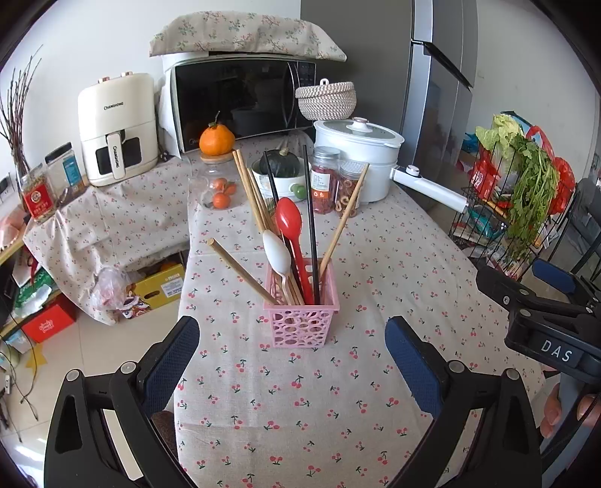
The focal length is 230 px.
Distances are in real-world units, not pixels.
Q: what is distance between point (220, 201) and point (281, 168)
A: roughly 16.3 centimeters
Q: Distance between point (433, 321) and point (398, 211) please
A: roughly 33.3 centimeters
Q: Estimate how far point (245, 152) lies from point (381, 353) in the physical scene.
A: roughly 65.9 centimeters
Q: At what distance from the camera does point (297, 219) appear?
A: roughly 24.5 centimeters
